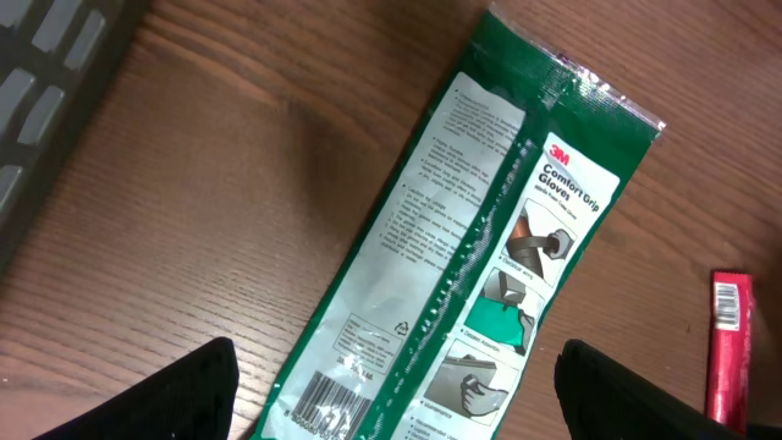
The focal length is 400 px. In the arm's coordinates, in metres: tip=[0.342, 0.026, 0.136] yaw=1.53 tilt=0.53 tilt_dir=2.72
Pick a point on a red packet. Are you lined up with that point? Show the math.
Red packet: pixel (731, 301)
Spot straight below the gripper: (342, 286)
Error right in the picture ≈ 0.286 m
Error up in the picture ≈ -0.017 m
Picture right, in the arm's axes = (cos(yaw), sin(yaw)) = (cos(1.53), sin(1.53)) = (0.041, 0.999)
Picture up, in the arm's axes = (-sin(yaw), cos(yaw)) = (-0.999, 0.041)
Move = error right · picture right + error up · picture up = 0.286 · (0.041, 0.999) + (-0.017) · (-0.999, 0.041) = (0.029, 0.285) m
New position = tip + move = (0.342, 0.026) + (0.029, 0.285) = (0.371, 0.311) m
Length of the move = √(0.029² + 0.285²) = 0.286 m
Lined up (within 0.02 m)? 0.286 ≥ 0.02, so no
